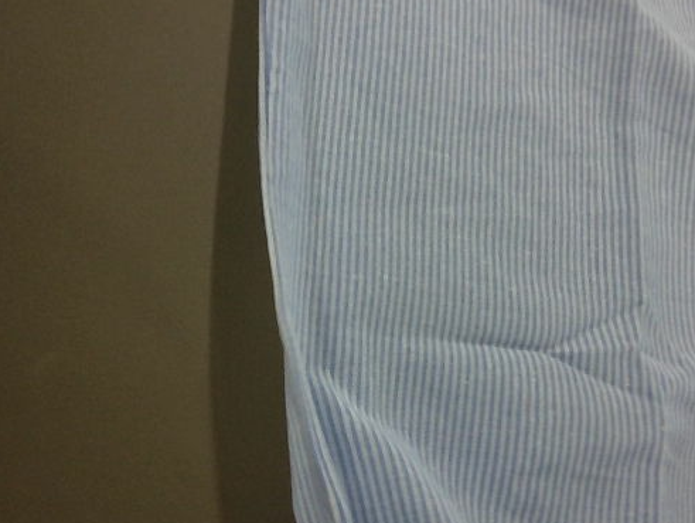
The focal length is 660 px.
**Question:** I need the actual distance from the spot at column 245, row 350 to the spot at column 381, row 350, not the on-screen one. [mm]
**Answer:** 39

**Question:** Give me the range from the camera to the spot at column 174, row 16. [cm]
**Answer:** 19.6

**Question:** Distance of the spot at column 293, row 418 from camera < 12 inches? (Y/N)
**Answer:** Y

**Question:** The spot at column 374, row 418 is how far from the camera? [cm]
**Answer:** 18.5

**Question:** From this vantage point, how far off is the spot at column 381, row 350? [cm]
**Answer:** 19.1

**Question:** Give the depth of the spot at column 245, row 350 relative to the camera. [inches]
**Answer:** 7.1

